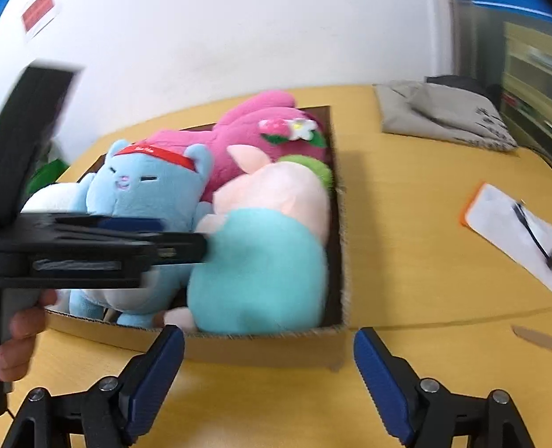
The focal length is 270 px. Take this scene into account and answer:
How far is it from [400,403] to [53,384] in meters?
0.364

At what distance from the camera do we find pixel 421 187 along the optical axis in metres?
0.365

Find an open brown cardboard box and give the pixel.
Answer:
(267,345)

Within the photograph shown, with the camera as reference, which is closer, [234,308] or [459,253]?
[234,308]

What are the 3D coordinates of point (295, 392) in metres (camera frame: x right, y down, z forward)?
(0.017, 0.137, 0.195)

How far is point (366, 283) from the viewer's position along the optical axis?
0.869 ft

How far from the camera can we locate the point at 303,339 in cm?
15.4

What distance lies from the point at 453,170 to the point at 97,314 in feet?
1.786

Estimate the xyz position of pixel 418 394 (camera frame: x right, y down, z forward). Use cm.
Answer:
(4.3, 4.9, 6.2)

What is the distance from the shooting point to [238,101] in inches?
32.84

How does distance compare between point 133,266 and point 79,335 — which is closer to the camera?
point 133,266

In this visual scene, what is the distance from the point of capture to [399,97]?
0.581 m

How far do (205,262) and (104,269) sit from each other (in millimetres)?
76

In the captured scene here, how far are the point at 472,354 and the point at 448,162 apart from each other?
34.2 centimetres

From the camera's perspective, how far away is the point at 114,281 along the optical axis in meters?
0.107

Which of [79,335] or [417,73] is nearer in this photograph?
[79,335]

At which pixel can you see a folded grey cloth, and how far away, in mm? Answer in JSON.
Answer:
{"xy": [444, 117], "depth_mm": 471}

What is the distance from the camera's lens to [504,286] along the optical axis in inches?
8.80

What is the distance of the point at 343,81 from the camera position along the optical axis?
2.732 feet
